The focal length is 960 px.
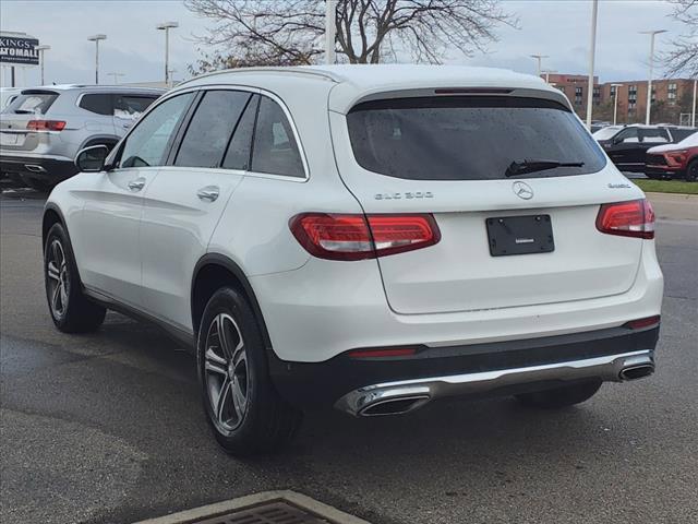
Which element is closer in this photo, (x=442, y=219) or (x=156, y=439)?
(x=442, y=219)

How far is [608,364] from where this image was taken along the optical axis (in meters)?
4.13

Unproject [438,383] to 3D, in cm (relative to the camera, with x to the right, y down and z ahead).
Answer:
(36, 48, 380)

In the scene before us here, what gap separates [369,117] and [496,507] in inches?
66.9

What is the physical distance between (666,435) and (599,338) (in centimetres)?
101

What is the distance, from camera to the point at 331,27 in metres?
22.5

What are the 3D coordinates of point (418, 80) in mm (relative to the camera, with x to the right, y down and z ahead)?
(303, -795, 4195)

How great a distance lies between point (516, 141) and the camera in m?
4.23

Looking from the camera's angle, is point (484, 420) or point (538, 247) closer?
point (538, 247)

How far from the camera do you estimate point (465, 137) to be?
414 centimetres

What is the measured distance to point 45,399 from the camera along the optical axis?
17.7ft

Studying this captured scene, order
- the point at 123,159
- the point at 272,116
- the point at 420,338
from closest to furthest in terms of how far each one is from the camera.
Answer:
the point at 420,338, the point at 272,116, the point at 123,159

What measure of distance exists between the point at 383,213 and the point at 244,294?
2.78 ft

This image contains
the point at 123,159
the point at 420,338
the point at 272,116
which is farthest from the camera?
the point at 123,159

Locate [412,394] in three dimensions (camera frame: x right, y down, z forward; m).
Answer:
(0.25, 0.52, 3.76)

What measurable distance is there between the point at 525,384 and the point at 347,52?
90.7 feet

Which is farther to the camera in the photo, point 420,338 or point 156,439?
point 156,439

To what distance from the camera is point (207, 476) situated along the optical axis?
424cm

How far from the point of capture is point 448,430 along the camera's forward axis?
16.0 feet

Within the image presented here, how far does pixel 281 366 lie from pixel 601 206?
5.11 ft

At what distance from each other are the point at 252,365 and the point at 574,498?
146cm

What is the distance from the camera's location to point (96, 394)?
5508 mm

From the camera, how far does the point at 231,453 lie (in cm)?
443
